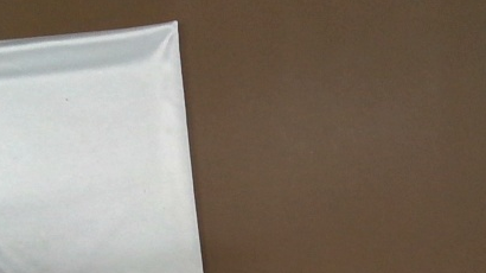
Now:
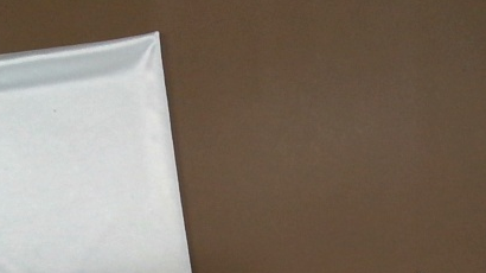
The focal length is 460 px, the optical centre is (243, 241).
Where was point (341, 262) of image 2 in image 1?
[357, 265]
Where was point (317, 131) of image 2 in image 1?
[337, 129]
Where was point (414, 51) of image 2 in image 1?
[439, 50]
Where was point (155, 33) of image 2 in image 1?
[174, 23]
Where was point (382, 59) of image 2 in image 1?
[406, 58]
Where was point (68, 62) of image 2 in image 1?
[82, 49]
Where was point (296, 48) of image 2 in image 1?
[319, 42]
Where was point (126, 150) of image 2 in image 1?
[139, 142]
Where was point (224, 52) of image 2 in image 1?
[244, 45]
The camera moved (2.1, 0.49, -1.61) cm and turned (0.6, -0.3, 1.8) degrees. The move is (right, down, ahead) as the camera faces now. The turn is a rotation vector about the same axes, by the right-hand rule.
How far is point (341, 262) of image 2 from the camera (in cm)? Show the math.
Same point in image 1: (357, 265)
Lens distortion: small
Without the rotation = (357, 265) rotated by (-0.6, 0.3, -1.8) degrees = (360, 266)
Shift in x = 360 - 341 = 19 px
Pixels from centre = 360 - 243 = 117 px
Depth = (focal length * move right - pixels from centre * move ahead) / shift = (460 * 2.1 - 117 * (-1.61)) / 19 = (966 - (-188.37)) / 19 = 1154.37 / 19 = 60.8 cm
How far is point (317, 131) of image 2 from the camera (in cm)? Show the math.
Same point in image 1: (337, 129)
Lens distortion: small
Without the rotation = (337, 129) rotated by (-0.6, 0.3, -1.8) degrees = (336, 131)
Shift in x = 336 - 317 = 19 px
Pixels from centre = 336 - 243 = 93 px
Depth = (focal length * move right - pixels from centre * move ahead) / shift = (460 * 2.1 - 93 * (-1.61)) / 19 = (966 - (-149.73)) / 19 = 1115.73 / 19 = 58.7 cm
